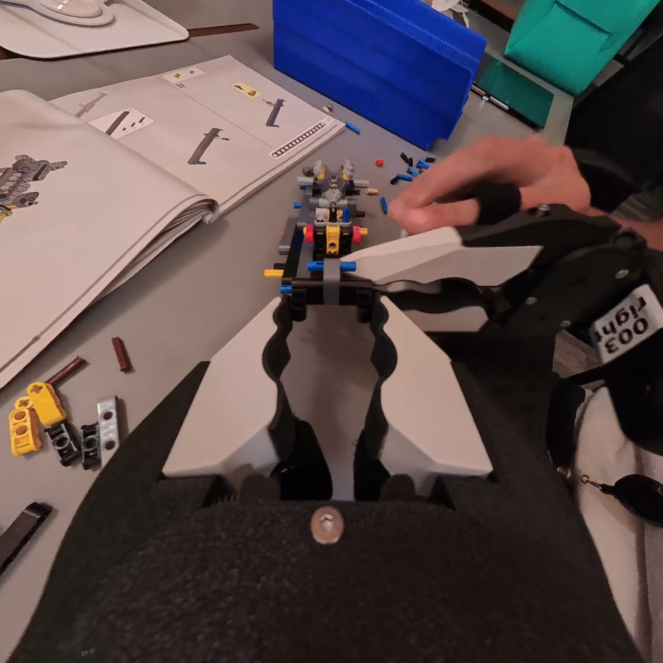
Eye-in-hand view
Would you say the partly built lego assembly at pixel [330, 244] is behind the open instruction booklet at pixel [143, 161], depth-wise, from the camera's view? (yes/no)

no

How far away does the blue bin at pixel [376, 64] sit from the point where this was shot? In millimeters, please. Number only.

368

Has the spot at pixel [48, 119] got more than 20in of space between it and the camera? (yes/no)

no

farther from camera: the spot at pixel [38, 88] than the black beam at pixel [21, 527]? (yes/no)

yes

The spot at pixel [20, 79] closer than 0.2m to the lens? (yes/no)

no

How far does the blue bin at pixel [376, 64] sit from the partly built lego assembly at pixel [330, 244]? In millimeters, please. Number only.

369

